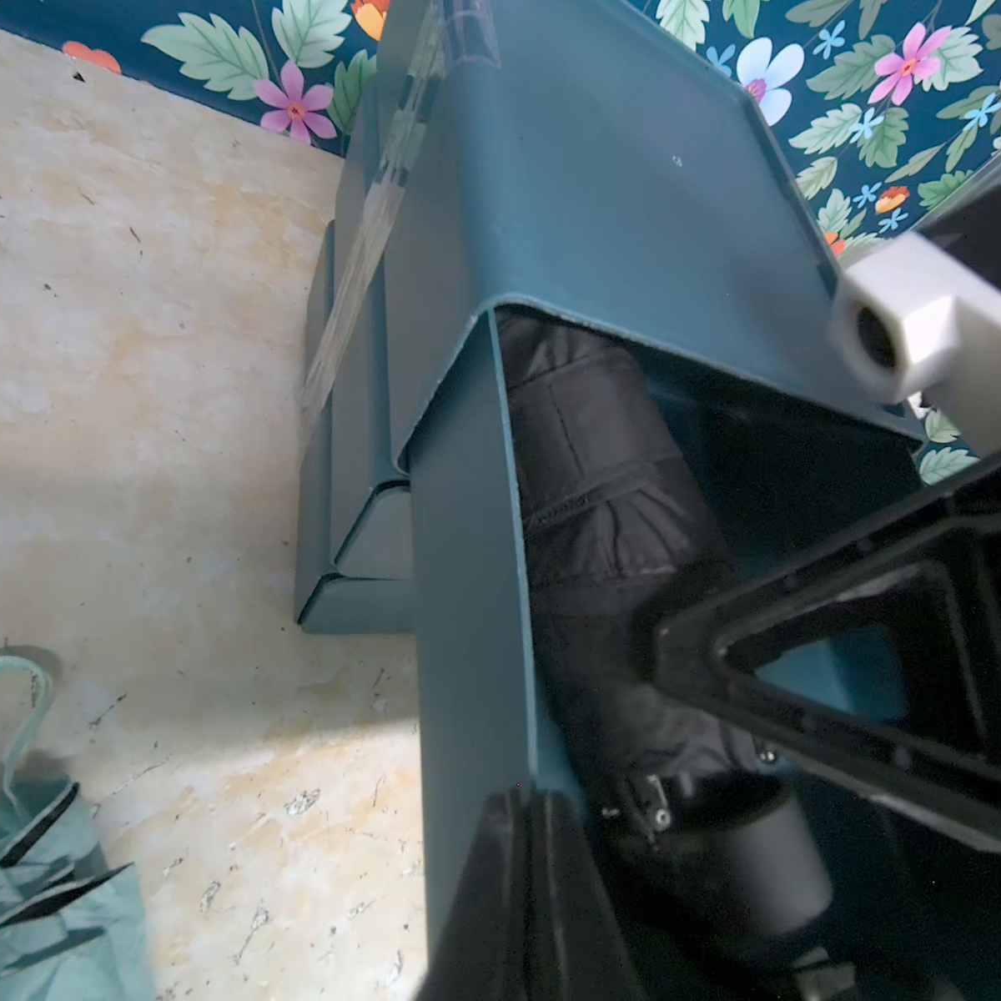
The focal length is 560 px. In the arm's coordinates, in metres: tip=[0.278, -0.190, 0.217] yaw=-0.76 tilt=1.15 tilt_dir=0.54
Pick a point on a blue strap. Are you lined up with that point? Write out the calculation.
Blue strap: at (9, 815)
Going straight down, the gripper lands at: (445, 844)
Offset right in the picture ≈ -0.103 m
Offset up in the picture ≈ 0.017 m
Picture right, in the arm's axes = (cos(yaw), sin(yaw)) = (cos(-0.76), sin(-0.76)) = (0.725, -0.689)
Picture up, in the arm's axes = (-sin(yaw), cos(yaw)) = (0.689, 0.725)
Move = offset right × picture right + offset up × picture up = -0.103 × (0.725, -0.689) + 0.017 × (0.689, 0.725) = (-0.063, 0.083) m
Target = tip + move = (0.278, -0.190) + (-0.063, 0.083) = (0.215, -0.107) m
Distance to move = √((-0.063)² + 0.083²) = 0.104 m
Lined up (within 0.02 m)? 0.104 ≥ 0.02, so no
